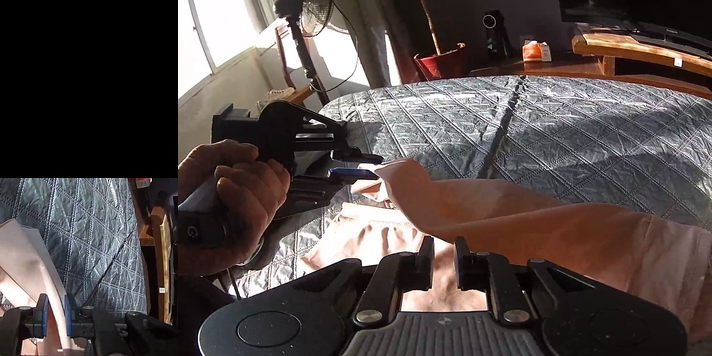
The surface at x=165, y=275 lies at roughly 109.8 cm from the camera.
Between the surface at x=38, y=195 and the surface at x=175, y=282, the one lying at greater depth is the surface at x=175, y=282.
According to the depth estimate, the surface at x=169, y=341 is 7.3 cm from the camera.
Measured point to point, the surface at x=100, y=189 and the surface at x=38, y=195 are 16.5 cm apart.
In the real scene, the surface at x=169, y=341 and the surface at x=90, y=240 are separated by 26.2 cm, point to point.
